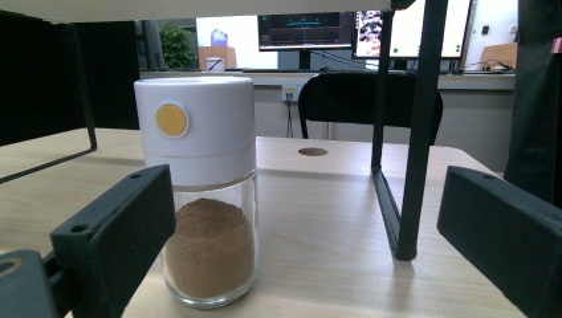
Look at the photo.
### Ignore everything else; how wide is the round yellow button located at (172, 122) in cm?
1.4 cm.

